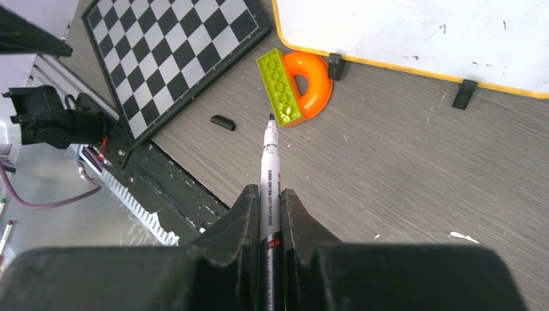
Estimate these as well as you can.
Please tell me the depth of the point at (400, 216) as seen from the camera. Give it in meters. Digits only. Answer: 0.35
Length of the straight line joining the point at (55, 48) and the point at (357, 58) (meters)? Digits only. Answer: 0.30
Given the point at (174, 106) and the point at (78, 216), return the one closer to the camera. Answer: point at (174, 106)
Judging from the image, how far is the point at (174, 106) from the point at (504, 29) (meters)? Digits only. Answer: 0.42
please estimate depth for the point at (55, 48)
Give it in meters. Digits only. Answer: 0.27
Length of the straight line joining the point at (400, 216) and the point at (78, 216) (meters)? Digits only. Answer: 0.62
